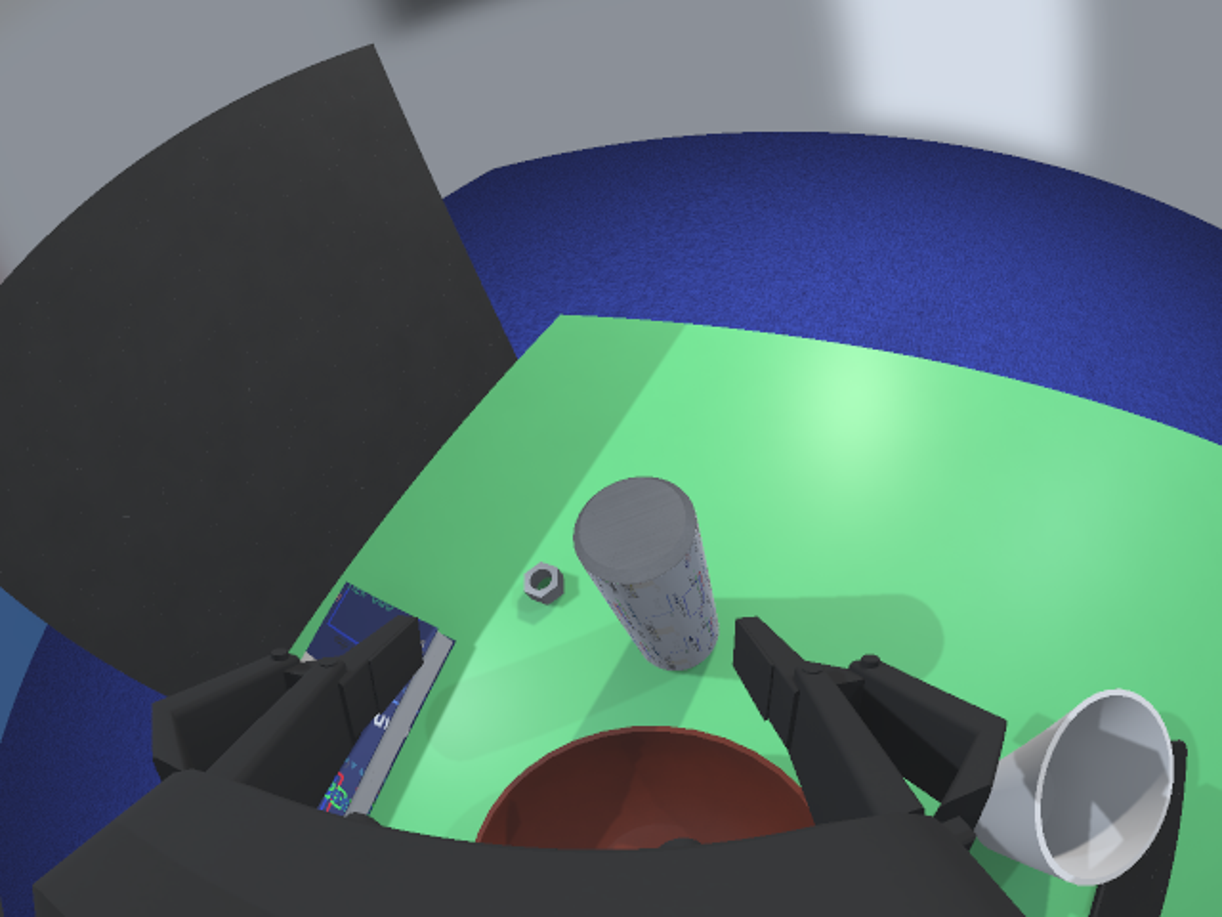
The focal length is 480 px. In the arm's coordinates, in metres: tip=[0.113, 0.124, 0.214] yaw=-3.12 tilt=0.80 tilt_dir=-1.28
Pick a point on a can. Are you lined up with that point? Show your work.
Can: pixel (650, 568)
Going straight down, the gripper lands at: (664, 731)
Gap right in the image: about 0.020 m (measured in the arm's xy plane; from this camera angle, the point appears left of the landing spot)
Gap up in the image: about 0.041 m
Image right, in the arm's axes = (cos(yaw), sin(yaw)) = (cos(-3.12), sin(-3.12)) = (-1.000, -0.022)
Image up, in the arm's axes = (-sin(yaw), cos(yaw)) = (0.022, -1.000)
Move = gap right * image right + gap up * image up = 0.020 * (-1.000, -0.022) + 0.041 * (0.022, -1.000) = (-0.019, -0.041) m
Goal = tip + move = (0.113, 0.124) + (-0.019, -0.041) = (0.094, 0.083) m
Length of the move = sqrt((-0.019)^2 + (-0.041)^2) = 0.045 m
Lined up (within 0.02 m)? 0.045 >= 0.02, so no
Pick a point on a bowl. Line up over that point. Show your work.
Bowl: pixel (644, 793)
Going straight down, the gripper lands at: (664, 731)
Gap right in the image: about -0.011 m
Gap up in the image: about -0.039 m
Image right, in the arm's axes = (cos(yaw), sin(yaw)) = (cos(-3.12), sin(-3.12)) = (-1.000, -0.022)
Image up, in the arm's axes = (-sin(yaw), cos(yaw)) = (0.022, -1.000)
Move = gap right * image right + gap up * image up = -0.011 * (-1.000, -0.022) + (-0.039) * (0.022, -1.000) = (0.010, 0.039) m
Goal = tip + move = (0.113, 0.124) + (0.010, 0.039) = (0.123, 0.163) m
Length of the move = sqrt(0.010^2 + 0.039^2) = 0.040 m
Lined up before the move (within 0.02 m)? 0.040 >= 0.02, so no
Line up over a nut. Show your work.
Nut: pixel (539, 577)
Going straight down, the gripper lands at: (664, 731)
Gap right in the image: about -0.083 m
Gap up in the image: about 0.117 m
Image right, in the arm's axes = (cos(yaw), sin(yaw)) = (cos(-3.12), sin(-3.12)) = (-1.000, -0.022)
Image up, in the arm's axes = (-sin(yaw), cos(yaw)) = (0.022, -1.000)
Move = gap right * image right + gap up * image up = -0.083 * (-1.000, -0.022) + 0.117 * (0.022, -1.000) = (0.086, -0.115) m
Goal = tip + move = (0.113, 0.124) + (0.086, -0.115) = (0.199, 0.009) m
Length of the move = sqrt(0.086^2 + (-0.115)^2) = 0.144 m
Lined up before the move (within 0.02 m)? 0.144 >= 0.02, so no
